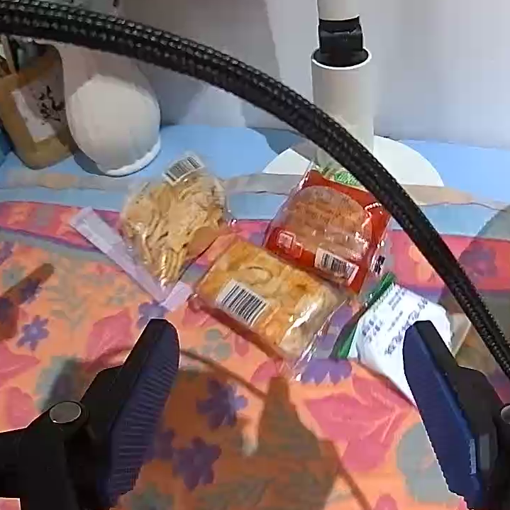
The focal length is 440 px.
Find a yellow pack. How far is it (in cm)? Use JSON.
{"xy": [268, 291], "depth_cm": 25.6}
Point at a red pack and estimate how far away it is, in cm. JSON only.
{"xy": [328, 223], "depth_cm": 27.6}
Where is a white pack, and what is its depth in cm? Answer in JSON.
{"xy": [396, 319], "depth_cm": 24.7}
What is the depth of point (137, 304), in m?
0.300
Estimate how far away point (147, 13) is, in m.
0.390
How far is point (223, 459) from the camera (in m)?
0.216
